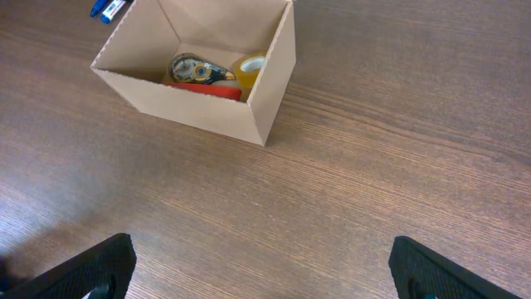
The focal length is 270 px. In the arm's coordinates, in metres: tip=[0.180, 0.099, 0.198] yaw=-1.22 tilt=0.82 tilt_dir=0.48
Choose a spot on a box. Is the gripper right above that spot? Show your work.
Box: pixel (221, 29)
Going straight down, the gripper lands at: (290, 253)
Gap right in the image ≈ -0.080 m
Gap up in the image ≈ 0.281 m
Image right, in the arm's axes = (cos(yaw), sin(yaw)) = (cos(-1.22), sin(-1.22)) = (0.344, -0.939)
Image up, in the arm's axes = (-sin(yaw), cos(yaw)) = (0.939, 0.344)
Move = gap right × image right + gap up × image up = -0.080 × (0.344, -0.939) + 0.281 × (0.939, 0.344) = (0.236, 0.172) m
Target = tip + move = (0.180, 0.099) + (0.236, 0.172) = (0.416, 0.271) m
Length of the move = √(0.236² + 0.172²) = 0.292 m
Lined up (within 0.02 m)? 0.292 ≥ 0.02, so no
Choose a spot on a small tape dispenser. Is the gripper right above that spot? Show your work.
Small tape dispenser: pixel (192, 70)
Going straight down, the gripper lands at: (290, 253)
Gap right in the image ≈ -0.129 m
Gap up in the image ≈ 0.243 m
Image right, in the arm's axes = (cos(yaw), sin(yaw)) = (cos(-1.22), sin(-1.22)) = (0.344, -0.939)
Image up, in the arm's axes = (-sin(yaw), cos(yaw)) = (0.939, 0.344)
Move = gap right × image right + gap up × image up = -0.129 × (0.344, -0.939) + 0.243 × (0.939, 0.344) = (0.184, 0.205) m
Target = tip + move = (0.180, 0.099) + (0.184, 0.205) = (0.364, 0.304) m
Length of the move = √(0.184² + 0.205²) = 0.275 m
Lined up (within 0.02 m)? 0.275 ≥ 0.02, so no
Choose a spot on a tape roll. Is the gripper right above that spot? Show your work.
Tape roll: pixel (247, 66)
Going straight down, the gripper lands at: (290, 253)
Gap right in the image ≈ -0.049 m
Gap up in the image ≈ 0.236 m
Image right, in the arm's axes = (cos(yaw), sin(yaw)) = (cos(-1.22), sin(-1.22)) = (0.344, -0.939)
Image up, in the arm's axes = (-sin(yaw), cos(yaw)) = (0.939, 0.344)
Move = gap right × image right + gap up × image up = -0.049 × (0.344, -0.939) + 0.236 × (0.939, 0.344) = (0.205, 0.127) m
Target = tip + move = (0.180, 0.099) + (0.205, 0.127) = (0.385, 0.226) m
Length of the move = √(0.205² + 0.127²) = 0.241 m
Lined up (within 0.02 m)? 0.241 ≥ 0.02, so no
